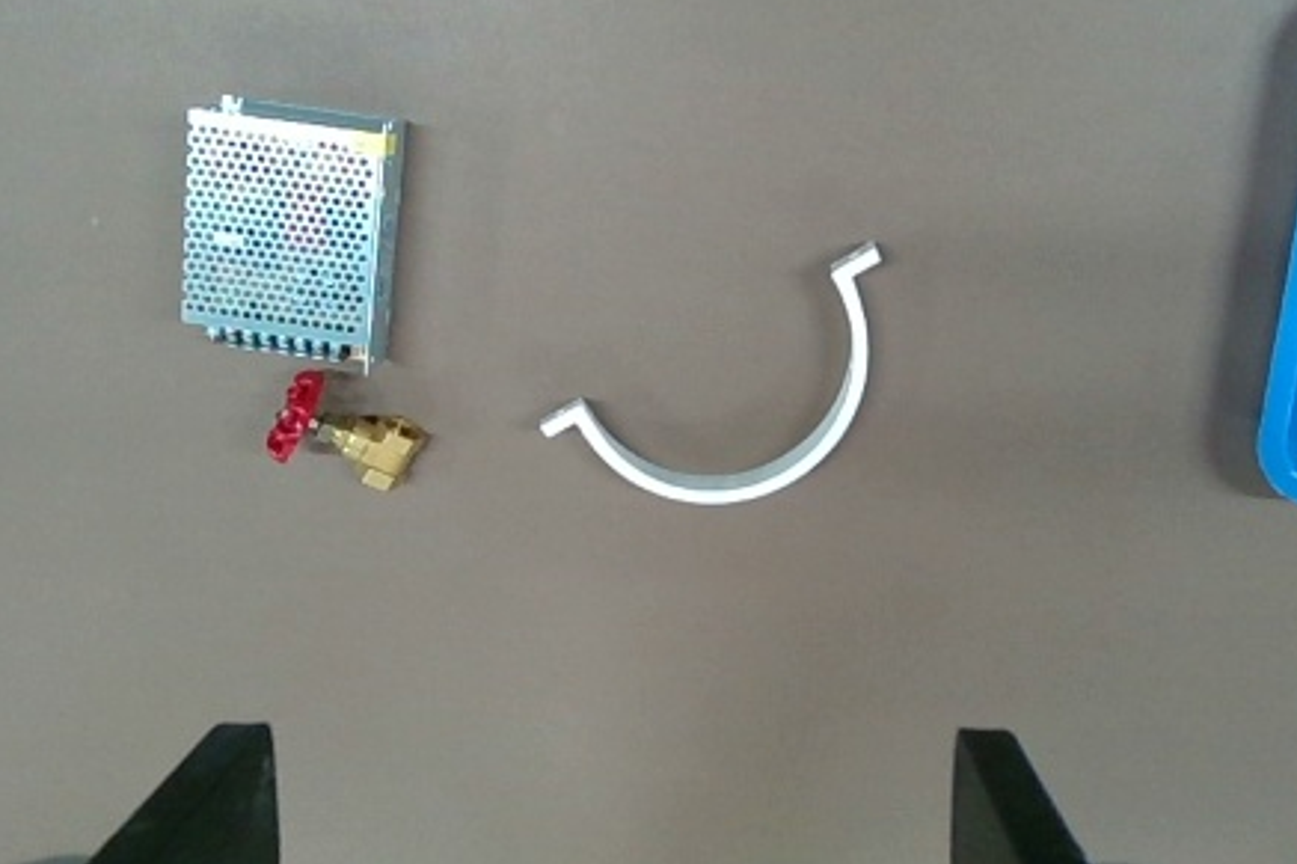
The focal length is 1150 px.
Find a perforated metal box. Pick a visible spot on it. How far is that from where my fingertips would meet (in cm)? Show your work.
Where the fingertips would meet: at (614, 792), depth ≈ 16.4 cm
Perforated metal box: at (289, 233), depth ≈ 57.7 cm
Ahead = object depth - fingertip depth = 57.7 - 16.4 = 41.3 cm
Right of the fingertips ≈ -18.9 cm
Down from the fingertips ≈ -12.5 cm
Distance = sqrt(ahead^2 + right^2 + down^2) = sqrt(41.3^2 + (-18.9)^2 + (-12.5)^2) = 47.1 cm
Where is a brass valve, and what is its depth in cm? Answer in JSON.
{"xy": [357, 440], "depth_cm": 61.4}
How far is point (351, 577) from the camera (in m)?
0.658
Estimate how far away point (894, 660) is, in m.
0.657
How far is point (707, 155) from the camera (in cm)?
59.7
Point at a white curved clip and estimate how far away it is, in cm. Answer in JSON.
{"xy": [796, 467], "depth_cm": 60.7}
